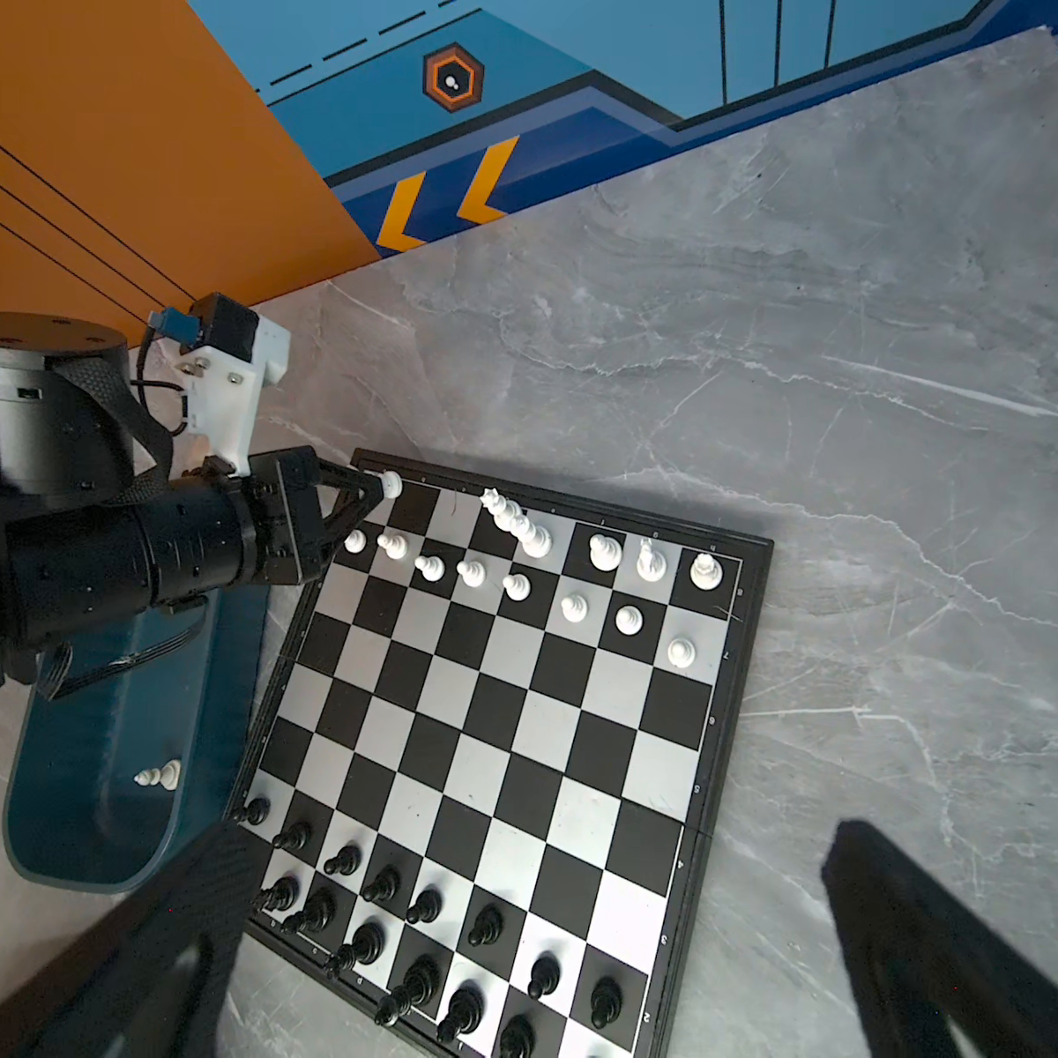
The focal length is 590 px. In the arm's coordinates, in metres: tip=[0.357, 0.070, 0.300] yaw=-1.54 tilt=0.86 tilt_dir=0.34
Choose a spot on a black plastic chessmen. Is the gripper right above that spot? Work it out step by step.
Black plastic chessmen: pixel (417, 989)
Going straight down, the gripper lands at: (686, 765)
Offset right in the picture ≈ -0.156 m
Offset up in the picture ≈ -0.110 m
Picture right, in the arm's axes = (cos(yaw), sin(yaw)) = (cos(-1.54), sin(-1.54)) = (0.031, -1.000)
Picture up, in the arm's axes = (-sin(yaw), cos(yaw)) = (1.000, 0.031)
Move = offset right * picture right + offset up * picture up = -0.156 * (0.031, -1.000) + (-0.110) * (1.000, 0.031) = (-0.115, 0.153) m
Goal = tip + move = (0.357, 0.070) + (-0.115, 0.153) = (0.242, 0.223) m
Distance to move = sqrt((-0.115)^2 + 0.153^2) = 0.191 m
Lined up (within 0.02 m)? 0.191 >= 0.02, so no
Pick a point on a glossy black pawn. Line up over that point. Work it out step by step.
Glossy black pawn: pixel (605, 997)
Going straight down, the gripper lands at: (686, 765)
Offset right in the picture ≈ -0.050 m
Offset up in the picture ≈ -0.106 m
Picture right, in the arm's axes = (cos(yaw), sin(yaw)) = (cos(-1.54), sin(-1.54)) = (0.031, -1.000)
Picture up, in the arm's axes = (-sin(yaw), cos(yaw)) = (1.000, 0.031)
Move = offset right * picture right + offset up * picture up = -0.050 * (0.031, -1.000) + (-0.106) * (1.000, 0.031) = (-0.108, 0.047) m
Goal = tip + move = (0.357, 0.070) + (-0.108, 0.047) = (0.249, 0.117) m
Distance to move = sqrt((-0.108)^2 + 0.047^2) = 0.118 m
Already lined up (within 0.02 m)? 0.118 >= 0.02, so no
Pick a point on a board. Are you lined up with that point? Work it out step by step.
Board: pixel (488, 740)
Going straight down, the gripper lands at: (686, 765)
Offset right in the picture ≈ -0.121 m
Offset up in the picture ≈ 0.013 m
Picture right, in the arm's axes = (cos(yaw), sin(yaw)) = (cos(-1.54), sin(-1.54)) = (0.031, -1.000)
Picture up, in the arm's axes = (-sin(yaw), cos(yaw)) = (1.000, 0.031)
Move = offset right * picture right + offset up * picture up = -0.121 * (0.031, -1.000) + 0.013 * (1.000, 0.031) = (0.009, 0.121) m
Goal = tip + move = (0.357, 0.070) + (0.009, 0.121) = (0.366, 0.191) m
Distance to move = sqrt(0.009^2 + 0.121^2) = 0.121 m
Lined up (within 0.02 m)? 0.121 >= 0.02, so no
